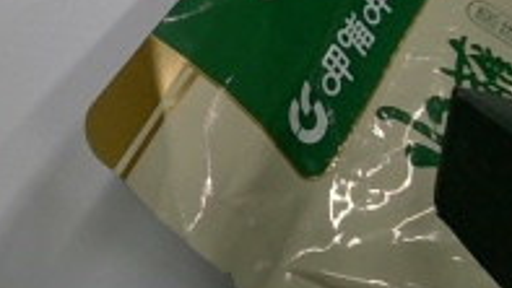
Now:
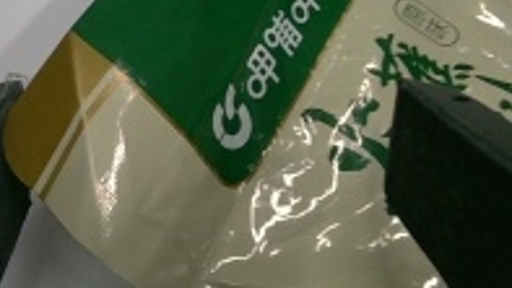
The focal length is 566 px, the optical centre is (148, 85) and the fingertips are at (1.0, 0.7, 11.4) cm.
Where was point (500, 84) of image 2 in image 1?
out of view
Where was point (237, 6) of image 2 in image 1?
[310, 8]
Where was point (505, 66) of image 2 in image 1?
out of view
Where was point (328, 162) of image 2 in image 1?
[404, 158]
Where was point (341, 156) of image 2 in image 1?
[416, 153]
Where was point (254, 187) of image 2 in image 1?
[331, 180]
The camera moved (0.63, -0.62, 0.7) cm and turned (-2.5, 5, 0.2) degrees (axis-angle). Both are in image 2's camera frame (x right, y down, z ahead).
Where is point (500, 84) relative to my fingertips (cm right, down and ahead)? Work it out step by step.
Same point in image 1: out of view, so can't triangulate
Estimated depth ≈ 13.0 cm
Right of the camera = (x − centre x) × depth / focal length = (500 − 148) × 13.0 / 566 = 8.1 cm
Down from the camera = (y − centre y) × depth / focal length = (84 − 85) × 13.0 / 566 = 0.0 cm
From the fingertips = (right, down, depth) − fingertips = (8.1, 0.0, 13.0) − (1.0, 0.7, 11.4) = (7.1, -0.7, 1.6) cm
If I closed now, would that point be between the fingertips? no
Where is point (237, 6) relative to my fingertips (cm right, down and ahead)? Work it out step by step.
Same point in image 1: (310, 8)
Lens distortion: small
With the camera's turn undone = (310, 8) rotated by (2.5, -5, -0.2) degrees = (258, -16)
Disparity in y = -16 − 6 = -22 px
Pixels from centre = -16 − 85 = -101 px
Depth = (focal length × move down − pixels from centre × move ahead) / disparity = (566 × (-0.62) − (-101) × 0.7) / (-22) = (-350.92 − (-70.7)) / (-22) = -280.22 / (-22) = 12.7 cm
Right of the camera = (x − centre x) × depth / focal length = (237 − 148) × 12.7 / 566 = 2.0 cm
Down from the camera = (y − centre y) × depth / focal length = (6 − 85) × 12.7 / 566 = -1.8 cm
From the fingertips = (right, down, depth) − fingertips = (2.0, -1.8, 12.7) − (1.0, 0.7, 11.4) = (1.0, -2.5, 1.3) cm
If I closed now, would that point be between the fingertips? no
